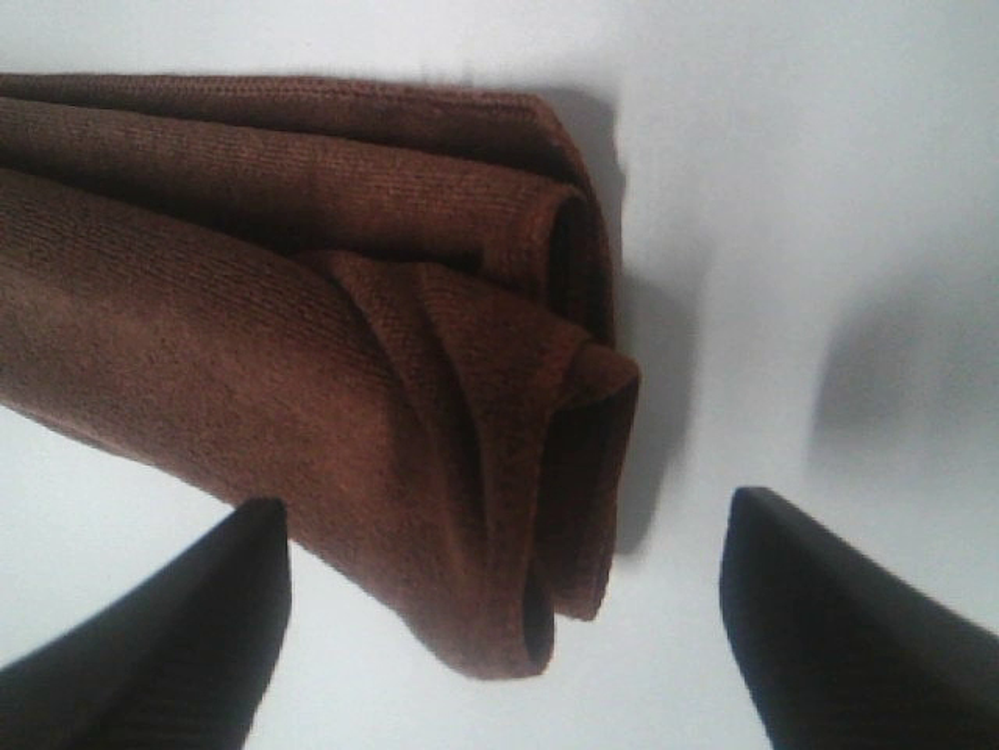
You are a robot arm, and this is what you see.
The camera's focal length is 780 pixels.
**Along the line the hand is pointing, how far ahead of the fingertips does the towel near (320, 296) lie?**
1.3 inches.

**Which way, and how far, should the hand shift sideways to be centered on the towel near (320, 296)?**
Left: 1.2 inches.

